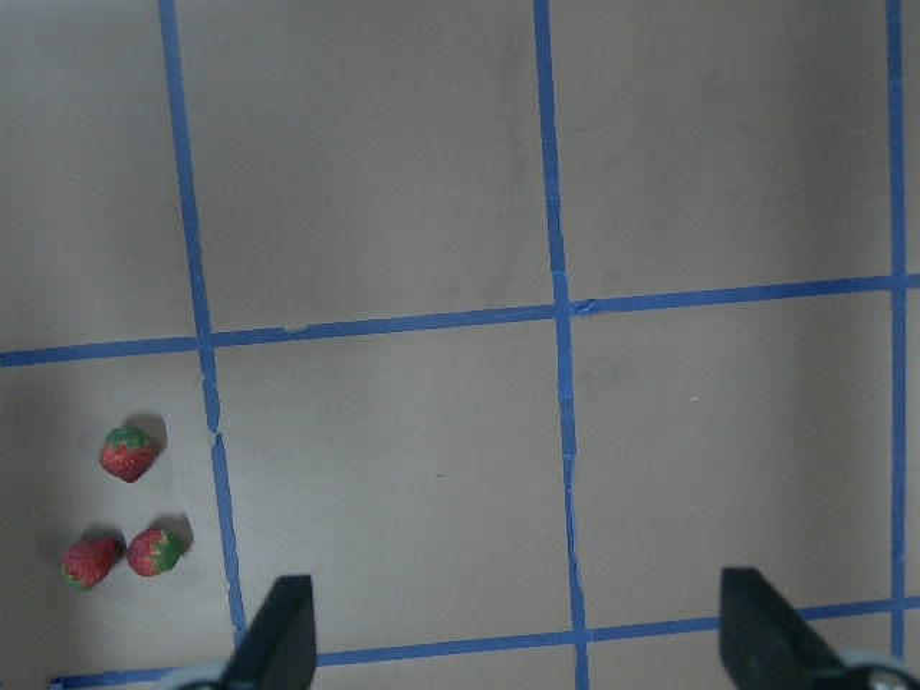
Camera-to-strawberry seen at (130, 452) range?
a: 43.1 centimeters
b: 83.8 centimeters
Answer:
a: 43.1 centimeters
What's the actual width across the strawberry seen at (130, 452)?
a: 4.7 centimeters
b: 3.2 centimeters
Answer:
b: 3.2 centimeters
